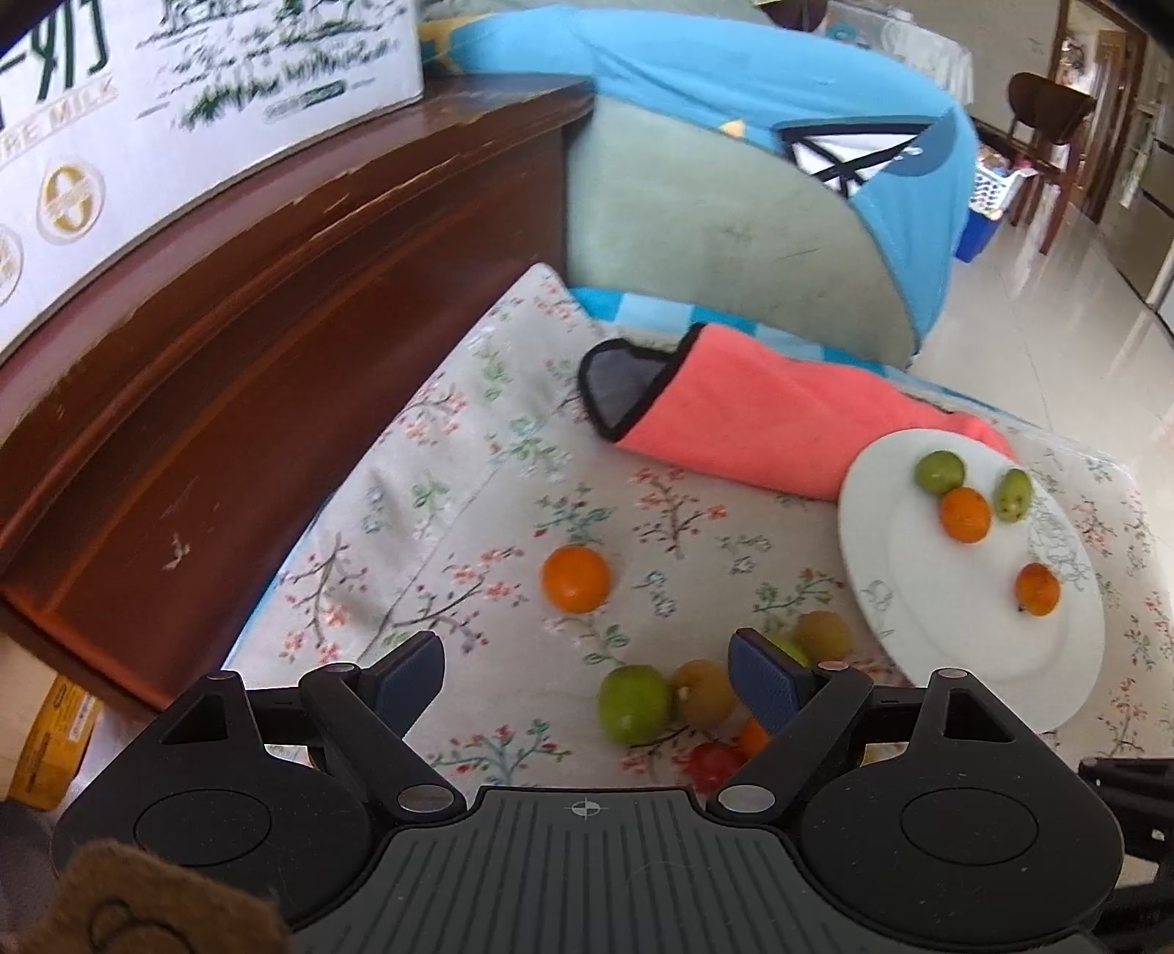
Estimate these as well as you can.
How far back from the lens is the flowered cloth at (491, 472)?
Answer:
31.2cm
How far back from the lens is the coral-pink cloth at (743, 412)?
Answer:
30.2cm
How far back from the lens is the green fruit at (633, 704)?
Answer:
20.4cm
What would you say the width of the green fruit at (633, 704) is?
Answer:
2.9cm
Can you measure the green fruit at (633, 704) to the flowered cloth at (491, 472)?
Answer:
16.3cm
